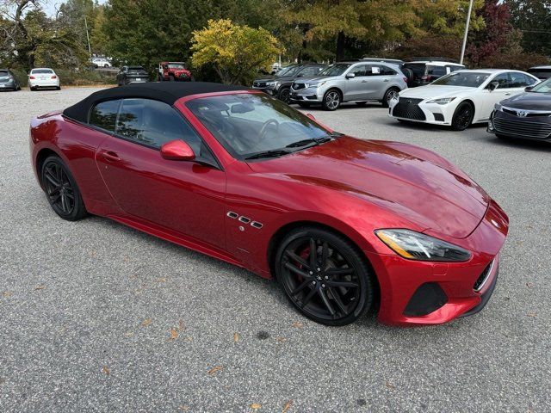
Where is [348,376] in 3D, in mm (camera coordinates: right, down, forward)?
(398, 931, 2232)

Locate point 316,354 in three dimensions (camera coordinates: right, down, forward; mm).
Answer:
(239, 865, 2389)

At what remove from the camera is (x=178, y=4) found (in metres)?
31.8

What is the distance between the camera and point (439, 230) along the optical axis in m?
2.35

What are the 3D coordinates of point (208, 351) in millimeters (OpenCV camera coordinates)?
(-394, 857, 2410)

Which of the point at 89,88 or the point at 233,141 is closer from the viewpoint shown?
the point at 233,141

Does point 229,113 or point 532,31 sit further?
point 532,31

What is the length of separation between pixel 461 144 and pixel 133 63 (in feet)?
110

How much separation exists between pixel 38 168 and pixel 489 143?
28.2ft

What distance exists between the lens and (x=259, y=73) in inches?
1162

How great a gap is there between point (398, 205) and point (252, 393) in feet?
4.43

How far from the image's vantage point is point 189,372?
224 centimetres

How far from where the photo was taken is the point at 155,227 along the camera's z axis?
3.39 meters

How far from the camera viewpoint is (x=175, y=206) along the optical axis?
10.2ft

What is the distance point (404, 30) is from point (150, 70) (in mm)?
21048

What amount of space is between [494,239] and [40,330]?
2882 millimetres

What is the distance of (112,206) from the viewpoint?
3656 millimetres

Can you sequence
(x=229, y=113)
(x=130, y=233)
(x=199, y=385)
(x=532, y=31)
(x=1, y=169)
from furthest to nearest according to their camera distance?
(x=532, y=31) > (x=1, y=169) > (x=130, y=233) > (x=229, y=113) > (x=199, y=385)

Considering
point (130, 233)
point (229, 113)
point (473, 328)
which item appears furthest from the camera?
point (130, 233)

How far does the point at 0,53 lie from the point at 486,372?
132 ft

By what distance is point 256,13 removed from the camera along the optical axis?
3319 centimetres

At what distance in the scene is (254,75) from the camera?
91.4 feet
